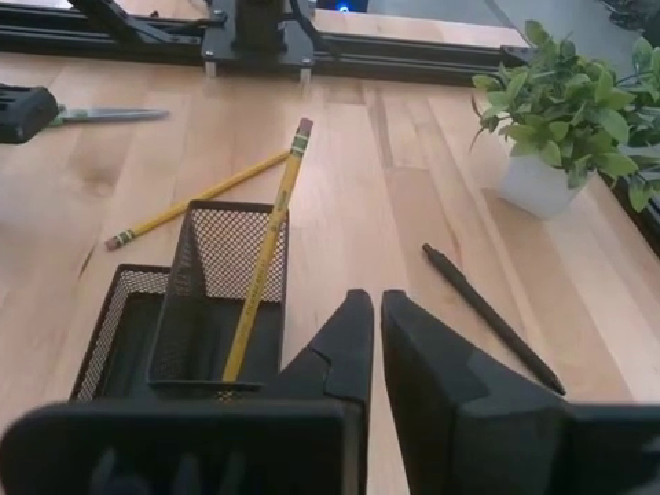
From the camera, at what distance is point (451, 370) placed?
0.220ft

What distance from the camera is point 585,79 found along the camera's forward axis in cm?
31.2

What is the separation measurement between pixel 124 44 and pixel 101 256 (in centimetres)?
28.9

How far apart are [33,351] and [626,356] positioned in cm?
40.3

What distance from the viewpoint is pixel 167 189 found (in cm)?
37.7

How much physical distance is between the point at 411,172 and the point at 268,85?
7.75 inches

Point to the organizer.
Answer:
[198,305]

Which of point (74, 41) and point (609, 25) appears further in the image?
point (609, 25)

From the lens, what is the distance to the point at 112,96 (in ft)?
1.478

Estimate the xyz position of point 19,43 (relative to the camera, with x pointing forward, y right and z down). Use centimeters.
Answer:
(47.6, -33.5, -22.1)

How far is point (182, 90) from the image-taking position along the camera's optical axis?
47.4cm

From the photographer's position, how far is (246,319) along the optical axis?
23.3 centimetres

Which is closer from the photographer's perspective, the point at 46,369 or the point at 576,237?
the point at 46,369

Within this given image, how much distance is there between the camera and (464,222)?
0.397m

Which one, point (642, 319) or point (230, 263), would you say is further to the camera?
point (642, 319)

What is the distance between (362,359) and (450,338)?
0.056 ft

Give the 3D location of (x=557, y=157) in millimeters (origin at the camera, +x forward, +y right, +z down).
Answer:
(319, 164, -65)

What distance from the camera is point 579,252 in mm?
391
